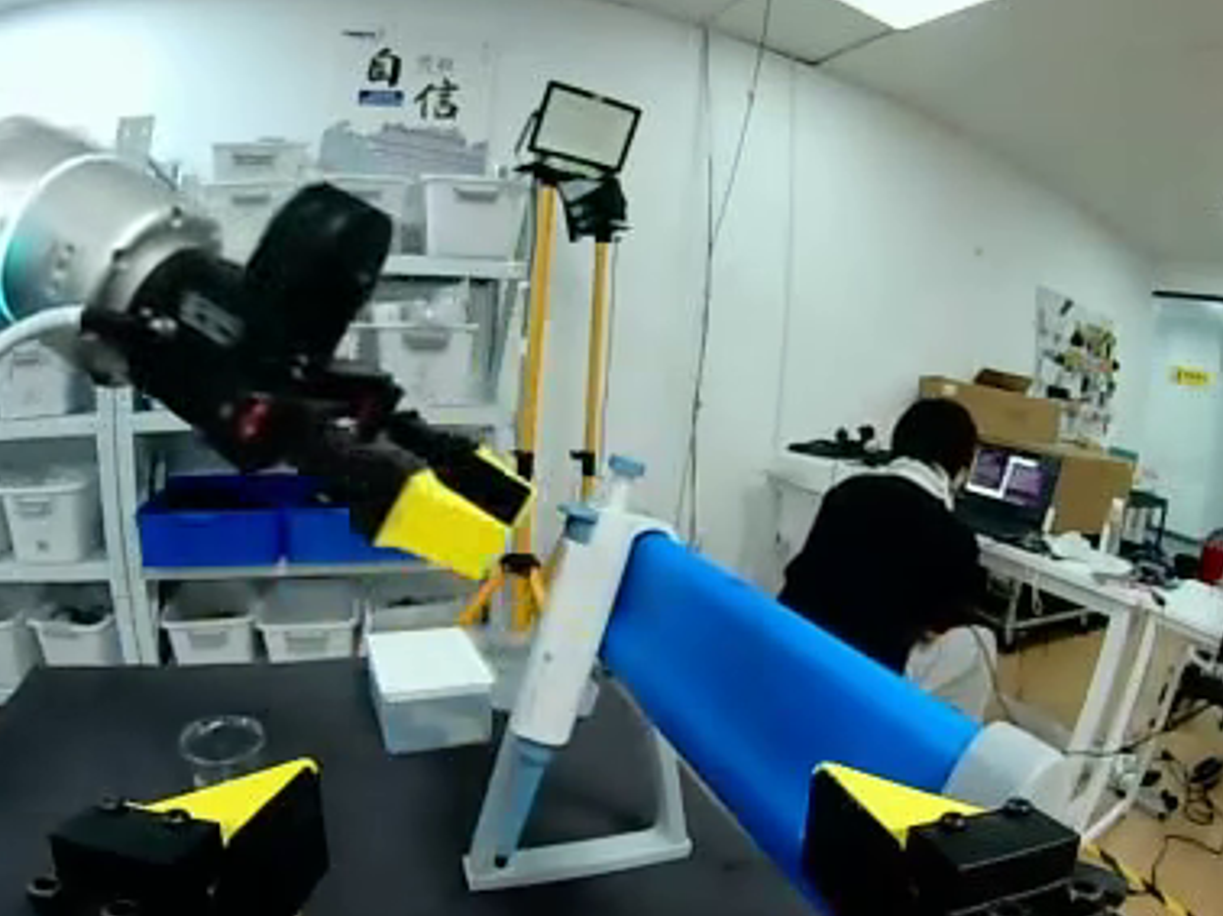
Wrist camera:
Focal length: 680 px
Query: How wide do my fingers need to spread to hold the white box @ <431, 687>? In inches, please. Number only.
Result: 4.3
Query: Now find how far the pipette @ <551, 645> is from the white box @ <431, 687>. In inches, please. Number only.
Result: 11.6
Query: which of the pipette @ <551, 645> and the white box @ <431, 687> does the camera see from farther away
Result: white box
